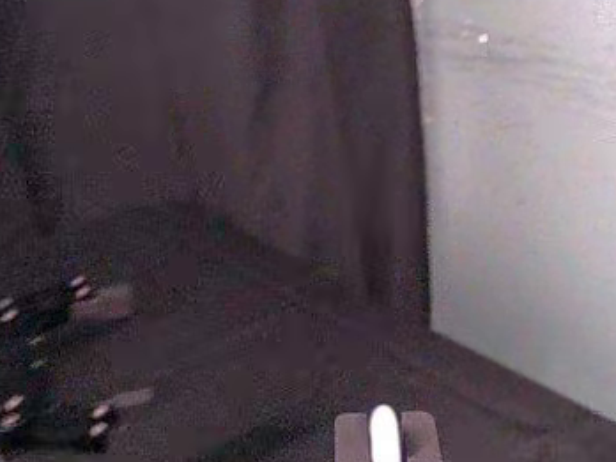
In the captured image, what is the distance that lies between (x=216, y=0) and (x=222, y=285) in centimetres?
35.9

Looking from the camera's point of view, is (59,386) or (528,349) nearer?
(59,386)

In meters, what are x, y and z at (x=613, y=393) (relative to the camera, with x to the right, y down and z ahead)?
(0.369, 0.196, 0.842)

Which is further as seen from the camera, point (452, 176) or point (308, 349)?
point (452, 176)

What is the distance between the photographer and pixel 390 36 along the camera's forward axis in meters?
0.855

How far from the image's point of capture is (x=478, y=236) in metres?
0.927

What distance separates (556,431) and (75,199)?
2.074ft

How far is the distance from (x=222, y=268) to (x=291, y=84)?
28.7cm

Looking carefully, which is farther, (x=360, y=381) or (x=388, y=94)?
(x=388, y=94)

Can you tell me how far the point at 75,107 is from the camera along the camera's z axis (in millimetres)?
823

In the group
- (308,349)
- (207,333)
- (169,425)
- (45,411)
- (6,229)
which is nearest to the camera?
(45,411)

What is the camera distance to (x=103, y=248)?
805 mm

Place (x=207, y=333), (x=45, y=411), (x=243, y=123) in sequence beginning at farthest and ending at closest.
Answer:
(x=243, y=123), (x=207, y=333), (x=45, y=411)

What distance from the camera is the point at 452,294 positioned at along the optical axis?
1009mm

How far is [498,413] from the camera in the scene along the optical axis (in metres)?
0.479

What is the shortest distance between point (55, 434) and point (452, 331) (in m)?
0.752

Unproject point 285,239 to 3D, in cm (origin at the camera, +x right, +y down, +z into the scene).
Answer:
(-3.0, 1.1, 97.4)

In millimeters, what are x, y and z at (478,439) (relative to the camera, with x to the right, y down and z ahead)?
(111, 135, 461)

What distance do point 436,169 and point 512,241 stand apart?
5.65 inches

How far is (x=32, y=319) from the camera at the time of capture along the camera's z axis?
0.413 meters

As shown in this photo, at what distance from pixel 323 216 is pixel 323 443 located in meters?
0.524

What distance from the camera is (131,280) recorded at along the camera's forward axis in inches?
28.63

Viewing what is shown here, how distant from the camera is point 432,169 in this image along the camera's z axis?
3.113 feet
